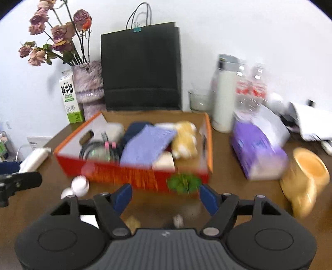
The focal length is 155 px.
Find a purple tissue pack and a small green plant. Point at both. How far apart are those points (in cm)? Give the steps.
Purple tissue pack: pixel (257, 154), depth ~ 25.6 cm
Small green plant: pixel (185, 184), depth ~ 24.7 cm
Offset across the image ~ 14.9 cm
Depth offset = 25.6 - 24.7 = 0.9 cm
Total distance = sqrt(offset across the image**2 + depth offset**2) = sqrt(14.9**2 + 0.9**2) = 14.9 cm
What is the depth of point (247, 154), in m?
0.284
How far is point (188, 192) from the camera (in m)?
0.258
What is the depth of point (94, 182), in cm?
29.9
